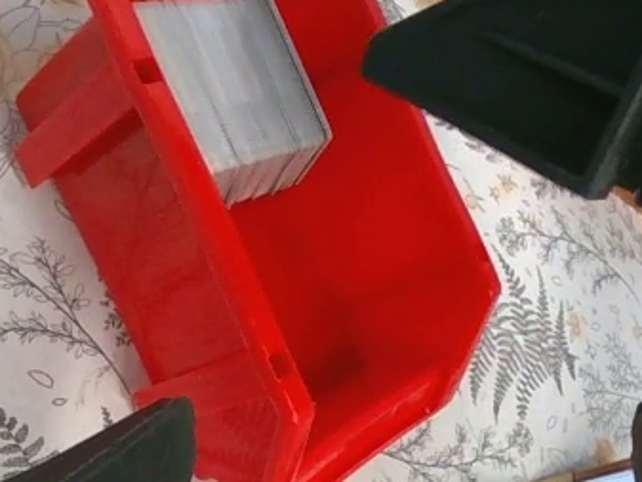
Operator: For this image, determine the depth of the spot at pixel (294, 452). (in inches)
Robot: 9.4 inches
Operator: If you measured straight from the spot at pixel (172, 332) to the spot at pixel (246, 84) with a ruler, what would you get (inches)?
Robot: 3.2 inches
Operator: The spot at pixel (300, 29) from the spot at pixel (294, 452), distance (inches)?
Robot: 6.1 inches
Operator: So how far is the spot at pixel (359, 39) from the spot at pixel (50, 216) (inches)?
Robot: 5.0 inches
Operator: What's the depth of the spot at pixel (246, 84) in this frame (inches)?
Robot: 10.4 inches
